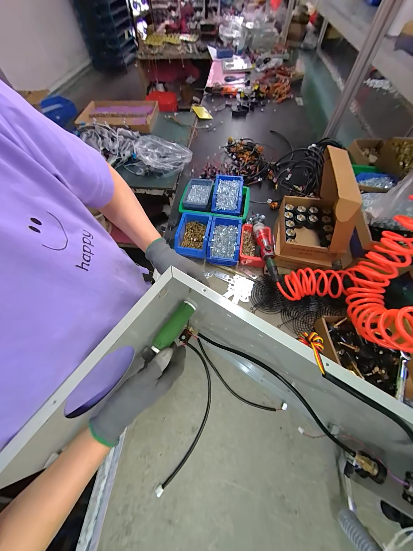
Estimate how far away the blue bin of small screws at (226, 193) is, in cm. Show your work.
Opposite edges: (229, 175), (225, 214)
True span across the view ≈ 14.2 cm
Apparent span = √((229 − 225)² + (214 − 175)²) = 39 px
Focal length ≈ 200 px
Depth = focal length × true span ÷ apparent span = 200 × 14.2 ÷ 39 = 72.8 cm
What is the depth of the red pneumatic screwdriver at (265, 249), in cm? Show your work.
Opposite edges: (255, 217), (277, 282)
True span across the view ≈ 21.1 cm
Apparent span = √((277 − 255)² + (282 − 217)²) = 69 px
Depth = focal length × true span ÷ apparent span = 200 × 21.1 ÷ 69 = 61.2 cm
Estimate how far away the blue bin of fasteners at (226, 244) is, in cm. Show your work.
Opposite edges: (227, 218), (220, 265)
True span across the view ≈ 16.1 cm
Apparent span = √((227 − 220)² + (265 − 218)²) = 48 px
Depth = focal length × true span ÷ apparent span = 200 × 16.1 ÷ 48 = 67.1 cm
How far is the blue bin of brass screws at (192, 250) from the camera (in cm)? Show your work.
Opposite edges: (196, 212), (189, 258)
True span across the view ≈ 15.9 cm
Apparent span = √((196 − 189)² + (258 − 212)²) = 47 px
Depth = focal length × true span ÷ apparent span = 200 × 15.9 ÷ 47 = 67.7 cm
